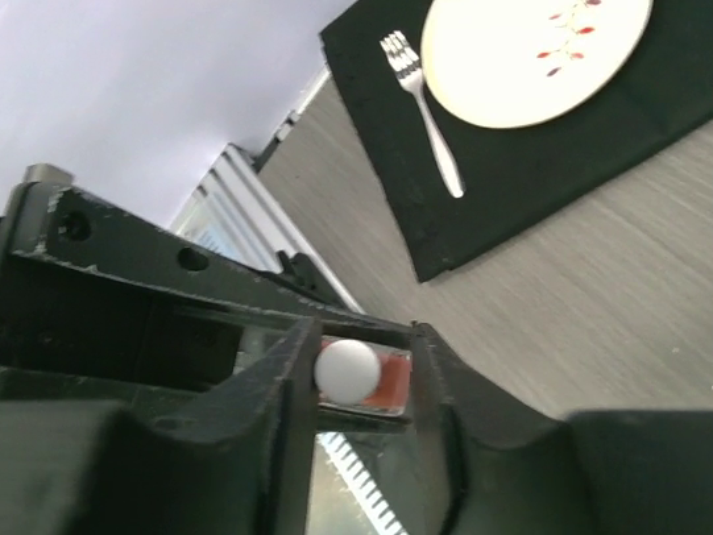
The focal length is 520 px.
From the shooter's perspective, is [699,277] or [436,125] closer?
[699,277]

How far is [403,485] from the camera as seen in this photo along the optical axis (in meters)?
0.468

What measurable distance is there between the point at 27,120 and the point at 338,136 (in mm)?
323

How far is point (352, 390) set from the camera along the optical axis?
0.128 m

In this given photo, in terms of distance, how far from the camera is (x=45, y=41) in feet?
1.640

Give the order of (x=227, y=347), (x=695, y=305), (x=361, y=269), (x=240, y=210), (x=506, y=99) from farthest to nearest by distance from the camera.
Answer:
(x=240, y=210), (x=361, y=269), (x=506, y=99), (x=695, y=305), (x=227, y=347)

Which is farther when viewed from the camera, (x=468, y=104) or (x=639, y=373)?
(x=468, y=104)

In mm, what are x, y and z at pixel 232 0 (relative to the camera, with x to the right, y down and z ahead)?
(-134, -289, 562)

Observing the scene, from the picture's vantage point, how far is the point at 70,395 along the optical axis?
13.2cm

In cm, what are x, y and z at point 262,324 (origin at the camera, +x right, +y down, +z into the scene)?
(-2.9, 1.8, 16.4)

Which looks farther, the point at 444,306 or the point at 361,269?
the point at 361,269

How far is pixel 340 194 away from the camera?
1.883 feet

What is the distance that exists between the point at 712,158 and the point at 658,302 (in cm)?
11.5

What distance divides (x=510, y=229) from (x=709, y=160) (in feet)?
0.513

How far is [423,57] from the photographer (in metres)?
0.518

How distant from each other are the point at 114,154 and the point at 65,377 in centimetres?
55.7

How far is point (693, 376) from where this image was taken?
0.358m

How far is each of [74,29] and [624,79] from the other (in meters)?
0.505

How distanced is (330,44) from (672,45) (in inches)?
14.34

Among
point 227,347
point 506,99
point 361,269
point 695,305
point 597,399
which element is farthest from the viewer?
point 361,269

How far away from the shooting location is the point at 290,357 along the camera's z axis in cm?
11.0

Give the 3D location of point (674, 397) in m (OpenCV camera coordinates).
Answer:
(0.231, 0.094, 0.363)

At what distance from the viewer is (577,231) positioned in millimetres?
421
